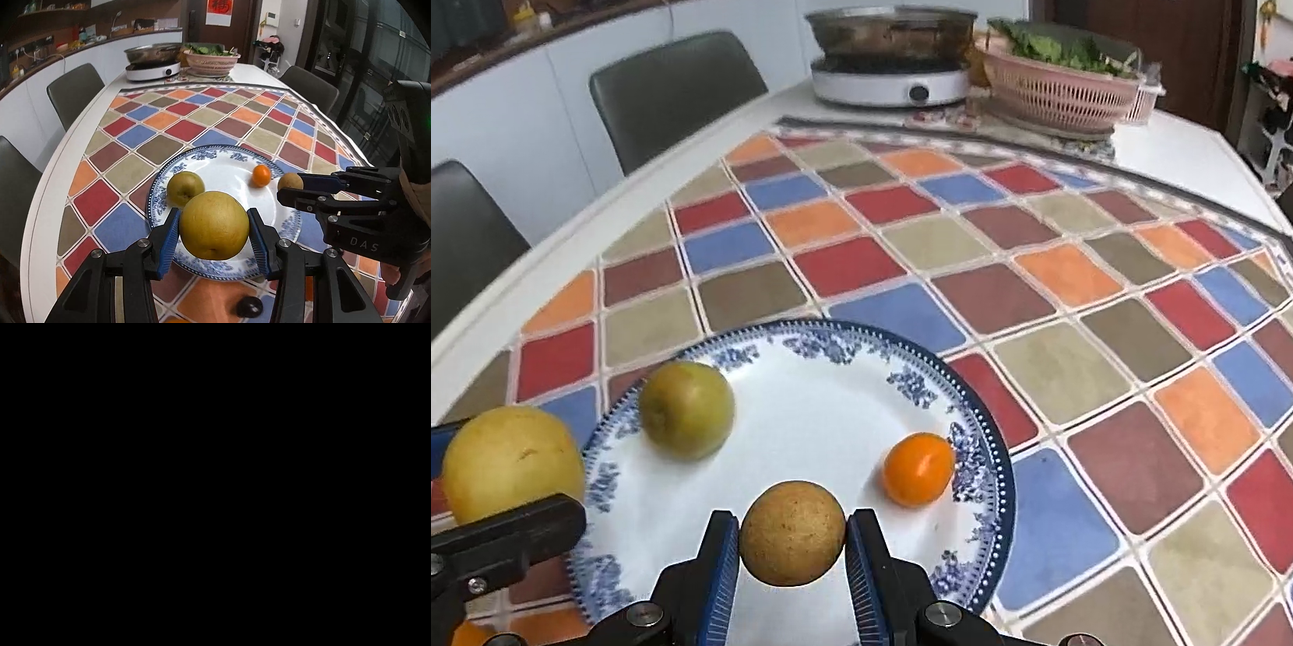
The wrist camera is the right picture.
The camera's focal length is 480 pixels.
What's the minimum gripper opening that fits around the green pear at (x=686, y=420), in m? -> 0.049 m
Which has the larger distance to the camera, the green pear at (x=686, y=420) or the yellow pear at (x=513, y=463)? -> the green pear
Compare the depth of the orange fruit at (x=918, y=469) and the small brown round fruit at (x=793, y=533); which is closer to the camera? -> the small brown round fruit
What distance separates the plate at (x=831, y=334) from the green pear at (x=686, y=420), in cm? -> 10.4 cm
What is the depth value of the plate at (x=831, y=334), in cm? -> 27.9 cm
